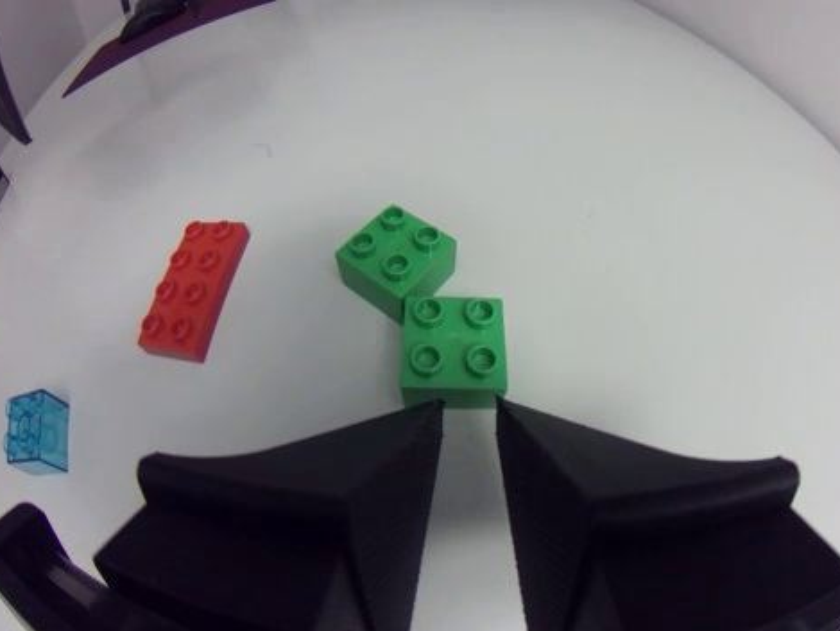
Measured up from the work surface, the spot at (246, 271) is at 0.000 m.
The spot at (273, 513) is 0.083 m above the work surface.
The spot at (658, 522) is 0.085 m above the work surface.
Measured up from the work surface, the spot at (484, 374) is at 0.021 m.
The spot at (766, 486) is 0.087 m above the work surface.
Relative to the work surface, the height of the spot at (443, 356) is 0.021 m.
